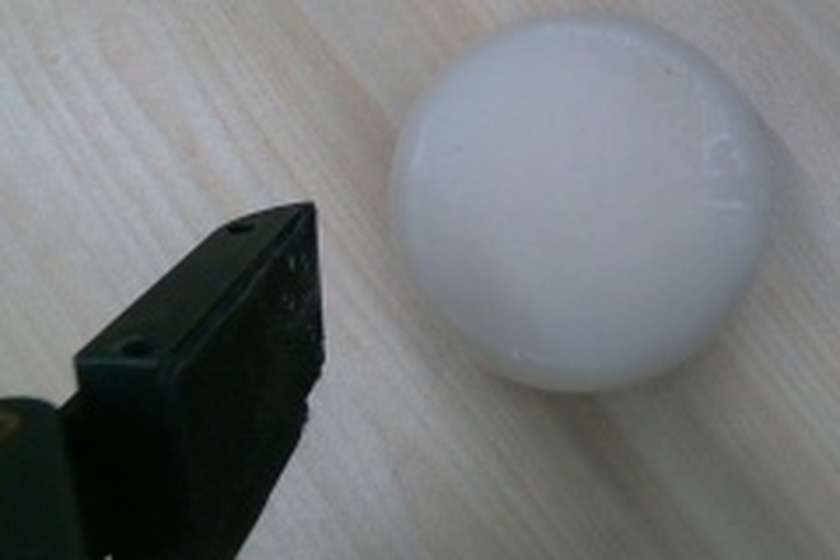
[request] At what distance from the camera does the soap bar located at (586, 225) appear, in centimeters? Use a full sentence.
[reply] Looking through the camera, the soap bar located at (586, 225) is about 12 centimeters away.
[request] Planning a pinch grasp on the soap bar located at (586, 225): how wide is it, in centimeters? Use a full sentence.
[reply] The soap bar located at (586, 225) is roughly 6 centimeters across.
